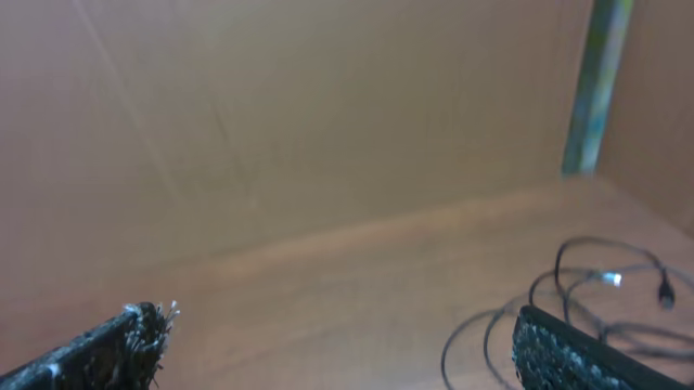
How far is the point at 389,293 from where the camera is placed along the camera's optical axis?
0.607 meters

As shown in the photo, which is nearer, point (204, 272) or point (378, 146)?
point (378, 146)

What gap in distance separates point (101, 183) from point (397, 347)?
0.624 m

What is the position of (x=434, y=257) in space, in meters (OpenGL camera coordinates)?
(0.168, -0.119, -0.653)

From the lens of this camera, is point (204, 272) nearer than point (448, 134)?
No

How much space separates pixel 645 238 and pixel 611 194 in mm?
130

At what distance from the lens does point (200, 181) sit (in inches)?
27.42

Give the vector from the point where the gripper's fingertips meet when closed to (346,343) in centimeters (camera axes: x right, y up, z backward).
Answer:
(0.4, -19.8, -44.7)

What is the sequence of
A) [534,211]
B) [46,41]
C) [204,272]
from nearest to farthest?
1. [46,41]
2. [534,211]
3. [204,272]

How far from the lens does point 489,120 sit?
2.271ft

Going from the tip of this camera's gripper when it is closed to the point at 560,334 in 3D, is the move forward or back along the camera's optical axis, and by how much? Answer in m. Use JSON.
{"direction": "back", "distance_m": 0.017}

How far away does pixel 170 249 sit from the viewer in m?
0.774

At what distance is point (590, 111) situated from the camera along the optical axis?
70.3 cm

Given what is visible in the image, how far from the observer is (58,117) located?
60.5 centimetres

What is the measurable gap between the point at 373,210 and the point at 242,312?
336 millimetres

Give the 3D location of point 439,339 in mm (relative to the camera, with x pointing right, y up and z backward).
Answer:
(141, -216, -516)

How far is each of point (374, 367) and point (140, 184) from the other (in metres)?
0.550

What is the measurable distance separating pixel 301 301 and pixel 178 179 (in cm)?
34.0

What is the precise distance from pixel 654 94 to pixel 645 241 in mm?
250

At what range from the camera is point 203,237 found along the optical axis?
0.766 metres

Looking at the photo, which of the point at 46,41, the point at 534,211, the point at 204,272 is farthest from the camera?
the point at 204,272

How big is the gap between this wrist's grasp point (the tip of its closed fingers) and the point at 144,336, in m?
0.049

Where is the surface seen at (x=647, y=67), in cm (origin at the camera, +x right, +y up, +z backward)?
(51.9, 21.4, -59.4)

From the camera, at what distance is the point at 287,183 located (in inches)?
28.32

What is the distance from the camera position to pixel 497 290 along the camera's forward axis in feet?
1.852

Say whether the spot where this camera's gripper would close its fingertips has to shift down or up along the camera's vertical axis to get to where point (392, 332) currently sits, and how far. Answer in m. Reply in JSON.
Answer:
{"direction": "down", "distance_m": 0.181}

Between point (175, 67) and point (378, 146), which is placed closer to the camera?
point (175, 67)
